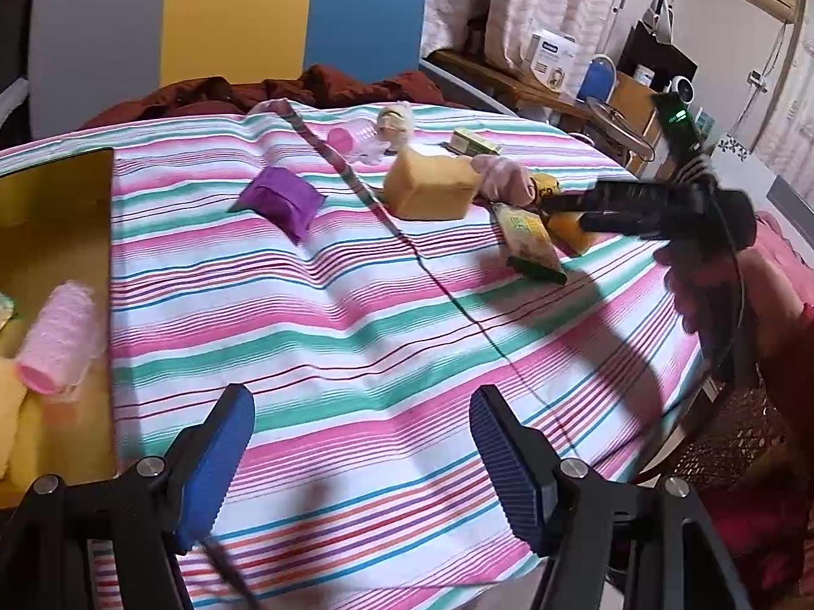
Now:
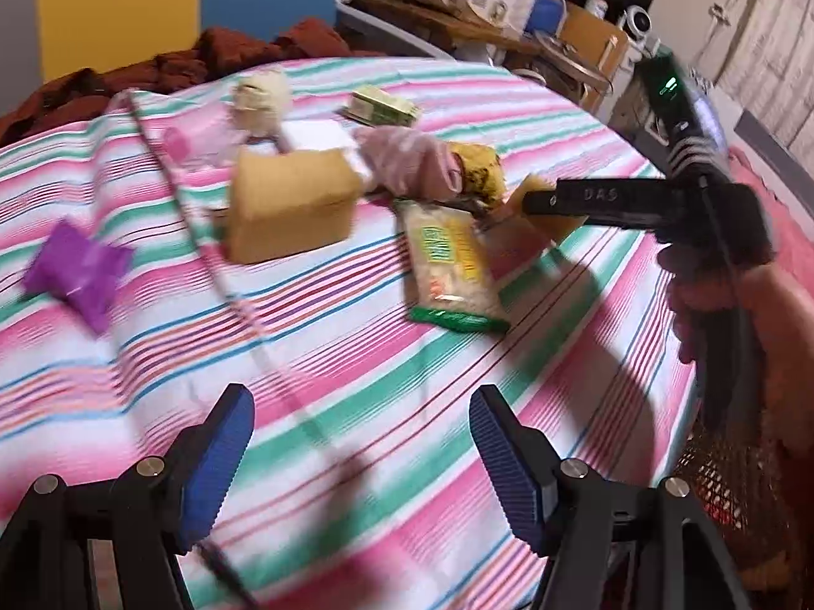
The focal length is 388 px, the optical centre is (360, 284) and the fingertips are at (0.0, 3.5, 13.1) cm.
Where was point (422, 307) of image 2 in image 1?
[514, 257]
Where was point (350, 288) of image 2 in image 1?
[469, 244]
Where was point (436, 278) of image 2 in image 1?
[521, 243]
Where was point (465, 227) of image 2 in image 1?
[536, 221]
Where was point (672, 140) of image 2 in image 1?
[684, 159]
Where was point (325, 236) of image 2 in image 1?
[451, 213]
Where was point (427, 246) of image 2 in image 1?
[514, 226]
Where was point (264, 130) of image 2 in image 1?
[398, 146]
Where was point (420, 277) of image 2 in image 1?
[511, 243]
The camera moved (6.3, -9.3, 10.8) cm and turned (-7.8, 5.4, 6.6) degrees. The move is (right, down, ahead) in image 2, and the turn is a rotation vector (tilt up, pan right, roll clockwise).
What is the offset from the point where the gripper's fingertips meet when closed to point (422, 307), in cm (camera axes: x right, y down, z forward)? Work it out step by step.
In image 1: (514, 257)
Lens distortion: small
With the camera's turn undone = (514, 257) rotated by (7.8, -5.4, -6.6) degrees = (469, 189)
Shift in y = 189 - 307 = -118 px
Pixels from centre = 189 - 284 = -95 px
Depth = (focal length * move down - pixels from centre * move ahead) / shift = (388 * (-9.3) - (-95) * 10.8) / (-118) = (-3608.4 - (-1026)) / (-118) = -2582.4 / (-118) = 21.9 cm
Right of the camera = (x - centre x) * depth / focal length = (422 - 360) * 21.9 / 388 = 3.5 cm
Down from the camera = (y - centre y) * depth / focal length = (307 - 284) * 21.9 / 388 = 1.3 cm
From the fingertips = (right, down, depth) - fingertips = (3.5, 1.3, 21.9) - (0.0, 3.5, 13.1) = (3.5, -2.2, 8.8) cm
Would the fingertips close on that exact spot? no
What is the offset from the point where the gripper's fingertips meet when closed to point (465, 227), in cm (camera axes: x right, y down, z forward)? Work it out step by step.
In image 1: (536, 221)
Lens distortion: too large to triangulate
Depth by eye ~ 25.7 cm
Right of the camera ~ 7.2 cm
Down from the camera ~ -3.9 cm
From the fingertips = (right, down, depth) - fingertips = (7.2, -3.9, 25.7) - (0.0, 3.5, 13.1) = (7.2, -7.4, 12.6) cm
Would the fingertips close on that exact spot? no
